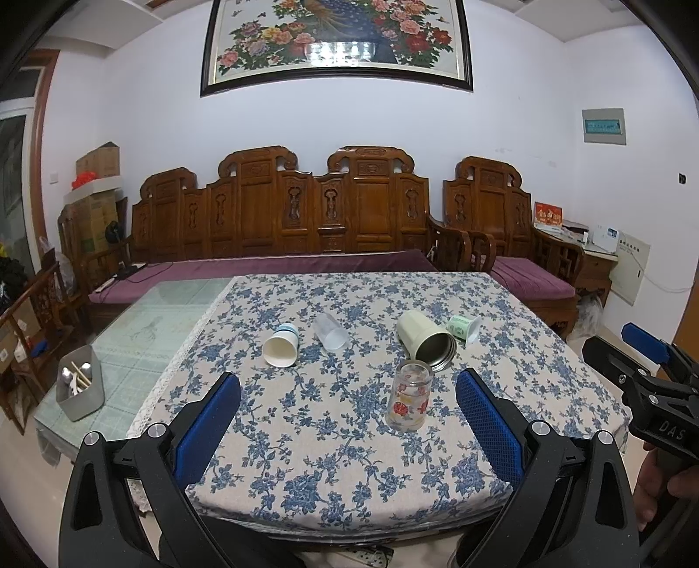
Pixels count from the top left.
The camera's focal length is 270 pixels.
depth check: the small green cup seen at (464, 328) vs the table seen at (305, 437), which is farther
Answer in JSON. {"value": "small green cup"}
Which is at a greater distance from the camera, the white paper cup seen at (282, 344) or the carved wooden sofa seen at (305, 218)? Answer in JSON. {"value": "carved wooden sofa"}
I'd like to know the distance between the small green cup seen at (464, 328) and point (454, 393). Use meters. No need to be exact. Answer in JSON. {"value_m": 0.2}
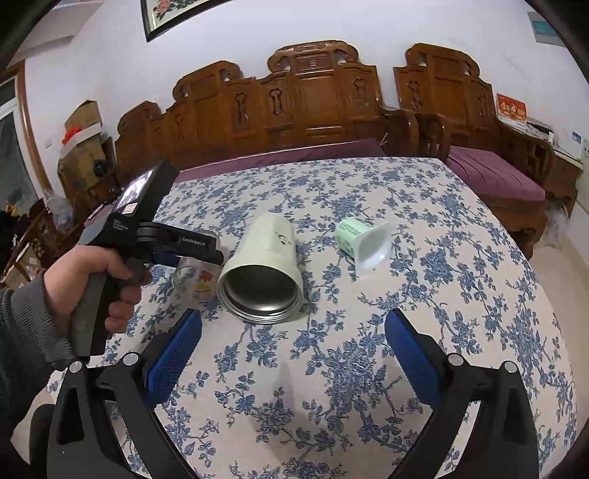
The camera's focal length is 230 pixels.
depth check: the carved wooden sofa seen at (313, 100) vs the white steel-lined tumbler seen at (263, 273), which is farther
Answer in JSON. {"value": "carved wooden sofa"}
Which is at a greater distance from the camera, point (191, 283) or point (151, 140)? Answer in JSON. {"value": "point (151, 140)"}
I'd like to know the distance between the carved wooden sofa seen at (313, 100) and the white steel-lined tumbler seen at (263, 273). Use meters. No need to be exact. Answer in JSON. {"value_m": 1.2}
